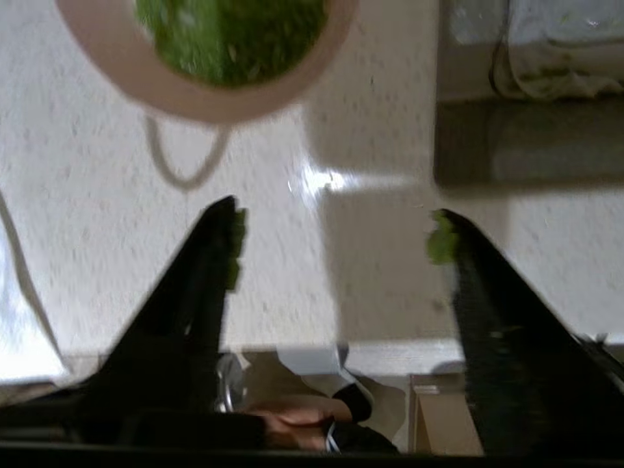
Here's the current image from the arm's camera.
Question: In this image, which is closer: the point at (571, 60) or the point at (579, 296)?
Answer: the point at (579, 296)

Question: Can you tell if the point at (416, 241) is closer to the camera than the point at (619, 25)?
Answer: yes

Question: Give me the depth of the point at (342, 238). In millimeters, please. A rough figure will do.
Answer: 235 mm

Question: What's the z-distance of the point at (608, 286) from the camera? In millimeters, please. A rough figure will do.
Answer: 245 mm

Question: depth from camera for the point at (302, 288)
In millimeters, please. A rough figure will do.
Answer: 248 mm

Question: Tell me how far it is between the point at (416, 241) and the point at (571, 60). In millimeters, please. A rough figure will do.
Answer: 275 mm

